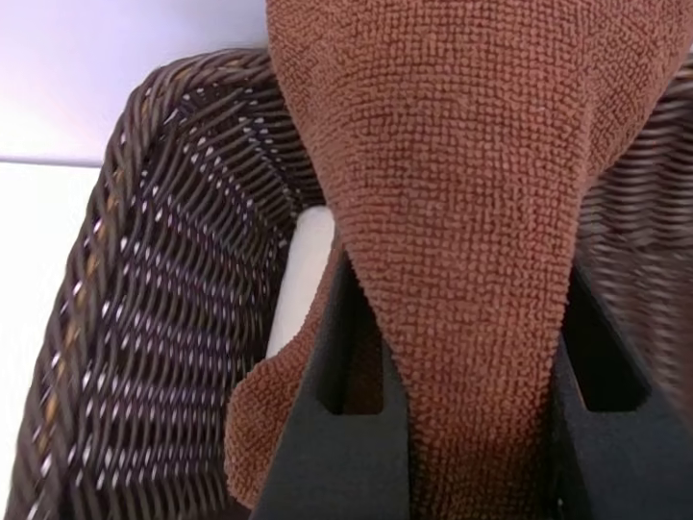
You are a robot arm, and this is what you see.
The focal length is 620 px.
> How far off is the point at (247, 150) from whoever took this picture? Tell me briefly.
The range from the camera to the point at (247, 150) is 26.1 centimeters.
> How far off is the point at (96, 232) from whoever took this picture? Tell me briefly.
The range from the camera to the point at (96, 232) is 22.0 centimeters.
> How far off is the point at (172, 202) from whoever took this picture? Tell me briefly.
The range from the camera to the point at (172, 202) is 24.0 centimeters.
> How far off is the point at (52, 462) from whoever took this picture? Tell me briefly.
The range from the camera to the point at (52, 462) is 19.5 centimeters.
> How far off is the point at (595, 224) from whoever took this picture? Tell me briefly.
The range from the camera to the point at (595, 224) is 27.1 centimeters.
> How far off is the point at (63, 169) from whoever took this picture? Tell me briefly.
The range from the camera to the point at (63, 169) is 37.8 centimeters.
